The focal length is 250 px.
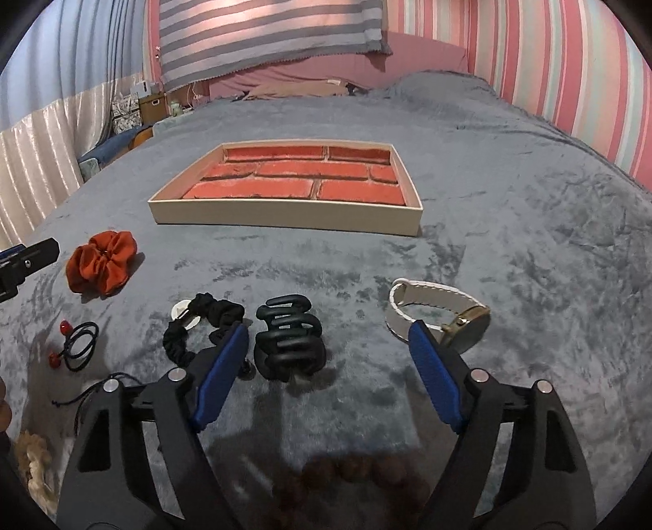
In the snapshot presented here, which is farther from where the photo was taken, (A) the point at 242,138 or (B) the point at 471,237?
(A) the point at 242,138

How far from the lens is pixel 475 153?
0.47m

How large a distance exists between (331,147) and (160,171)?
1.219ft

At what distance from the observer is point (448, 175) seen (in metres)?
0.39

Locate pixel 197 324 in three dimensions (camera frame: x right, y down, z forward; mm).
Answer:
(-98, 49, 169)

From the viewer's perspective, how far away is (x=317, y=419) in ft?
0.42

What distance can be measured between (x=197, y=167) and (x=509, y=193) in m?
0.52

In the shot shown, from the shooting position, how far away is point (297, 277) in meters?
0.21

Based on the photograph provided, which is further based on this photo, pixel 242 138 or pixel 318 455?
pixel 242 138

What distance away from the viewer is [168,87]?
138.4cm

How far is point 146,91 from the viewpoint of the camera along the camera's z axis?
4.416 feet

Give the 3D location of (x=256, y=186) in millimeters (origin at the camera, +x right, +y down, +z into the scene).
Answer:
(-102, -107, 347)

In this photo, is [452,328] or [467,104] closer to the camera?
[452,328]

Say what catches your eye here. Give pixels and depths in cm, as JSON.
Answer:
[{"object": "black hair clip", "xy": [290, 338], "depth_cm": 12.4}, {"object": "brick-patterned tray", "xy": [285, 214], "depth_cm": 25.4}, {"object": "black scrunchie", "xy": [204, 326], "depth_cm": 16.8}, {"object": "grey bed", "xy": [509, 228], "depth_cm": 26.3}, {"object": "white-strapped watch", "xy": [436, 312], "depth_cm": 18.6}]

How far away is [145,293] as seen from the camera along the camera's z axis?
19.0 centimetres

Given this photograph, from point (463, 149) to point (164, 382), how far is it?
2.180ft

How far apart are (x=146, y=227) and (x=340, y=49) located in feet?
5.85

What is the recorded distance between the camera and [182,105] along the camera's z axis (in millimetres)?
1576
